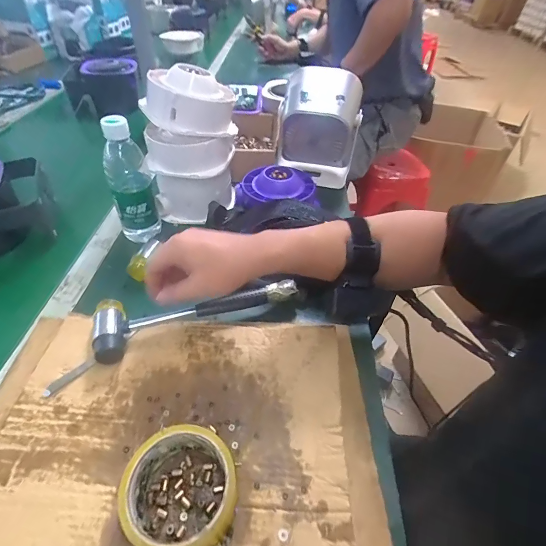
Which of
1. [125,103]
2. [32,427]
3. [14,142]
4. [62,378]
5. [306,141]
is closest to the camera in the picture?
[32,427]

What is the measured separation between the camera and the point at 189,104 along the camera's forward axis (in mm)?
469

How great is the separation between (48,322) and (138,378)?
0.504 feet

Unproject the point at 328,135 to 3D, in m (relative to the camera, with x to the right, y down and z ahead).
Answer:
(0.099, -0.245, 0.599)

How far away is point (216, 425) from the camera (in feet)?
1.097

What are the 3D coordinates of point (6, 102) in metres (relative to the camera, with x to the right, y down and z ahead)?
(-0.734, -0.469, 0.900)

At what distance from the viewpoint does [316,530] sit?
27.7 cm

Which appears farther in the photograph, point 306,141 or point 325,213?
point 306,141

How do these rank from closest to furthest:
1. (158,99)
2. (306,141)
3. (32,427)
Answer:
1. (32,427)
2. (158,99)
3. (306,141)

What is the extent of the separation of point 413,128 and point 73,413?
137.7 cm

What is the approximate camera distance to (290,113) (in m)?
0.587

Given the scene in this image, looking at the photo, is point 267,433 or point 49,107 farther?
point 49,107

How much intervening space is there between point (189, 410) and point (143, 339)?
11.0 centimetres

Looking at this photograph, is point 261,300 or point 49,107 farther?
point 49,107

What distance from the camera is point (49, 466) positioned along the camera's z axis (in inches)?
11.68

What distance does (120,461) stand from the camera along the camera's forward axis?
0.307 m

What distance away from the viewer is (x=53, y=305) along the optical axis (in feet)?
1.443

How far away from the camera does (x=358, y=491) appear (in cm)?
29.8

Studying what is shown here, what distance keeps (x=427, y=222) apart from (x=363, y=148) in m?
0.866

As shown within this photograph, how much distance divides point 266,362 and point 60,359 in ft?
0.780

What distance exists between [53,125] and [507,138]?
1.978 metres

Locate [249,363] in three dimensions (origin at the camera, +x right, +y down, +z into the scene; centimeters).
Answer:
(-2.8, 10.5, 38.3)

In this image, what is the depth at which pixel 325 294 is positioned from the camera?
0.450m
